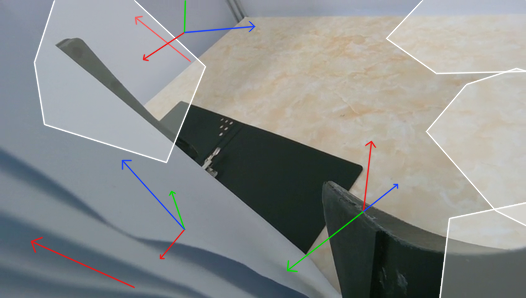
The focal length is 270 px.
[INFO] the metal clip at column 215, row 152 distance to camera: 47 cm
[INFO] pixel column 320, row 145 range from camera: 39 cm
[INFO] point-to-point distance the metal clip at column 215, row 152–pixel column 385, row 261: 41 cm
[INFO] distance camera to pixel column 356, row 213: 10 cm
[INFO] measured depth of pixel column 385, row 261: 8 cm
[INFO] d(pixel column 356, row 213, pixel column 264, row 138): 35 cm
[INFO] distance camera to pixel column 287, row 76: 54 cm
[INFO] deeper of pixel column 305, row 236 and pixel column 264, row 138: pixel column 264, row 138
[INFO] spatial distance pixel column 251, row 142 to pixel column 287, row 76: 17 cm
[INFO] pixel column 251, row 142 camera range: 45 cm
